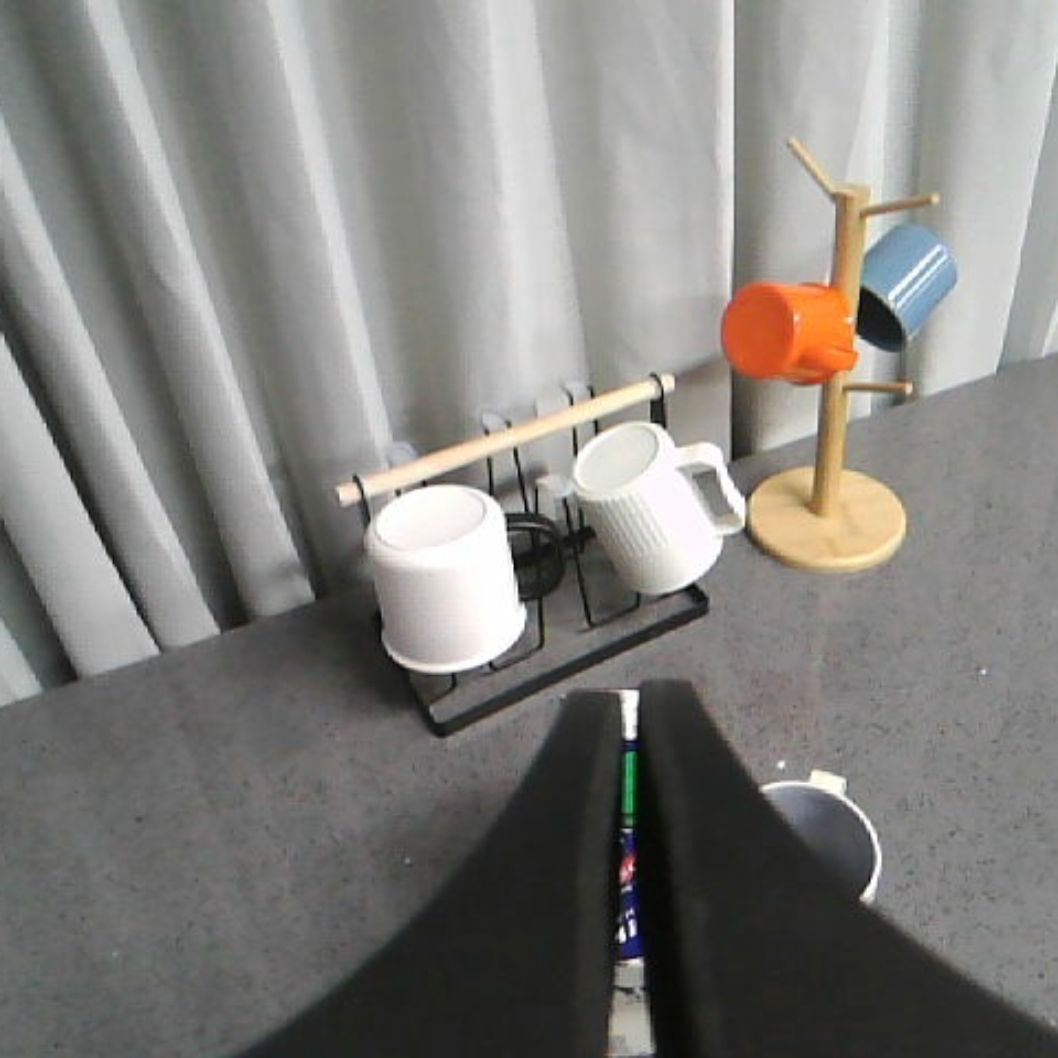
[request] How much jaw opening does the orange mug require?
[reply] To grasp the orange mug, the gripper must open about 0.064 m.
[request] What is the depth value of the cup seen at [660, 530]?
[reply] Seen from the camera, the cup seen at [660, 530] lies at a depth of 0.728 m.
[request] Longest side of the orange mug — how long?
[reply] In the real world, the longest dimension of the orange mug is about 0.090 m.
